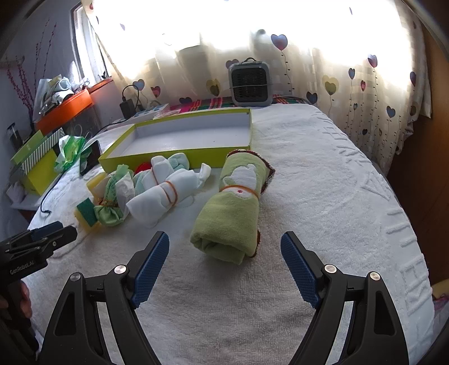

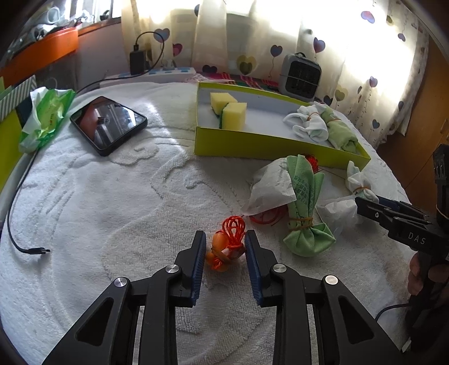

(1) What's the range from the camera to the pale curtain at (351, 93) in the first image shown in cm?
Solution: 43.9cm
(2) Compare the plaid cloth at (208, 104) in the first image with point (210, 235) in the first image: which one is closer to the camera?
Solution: point (210, 235) in the first image
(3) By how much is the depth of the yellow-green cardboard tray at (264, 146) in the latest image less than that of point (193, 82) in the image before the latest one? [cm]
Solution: 34.8cm
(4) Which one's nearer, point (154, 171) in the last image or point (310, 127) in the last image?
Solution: point (154, 171) in the last image
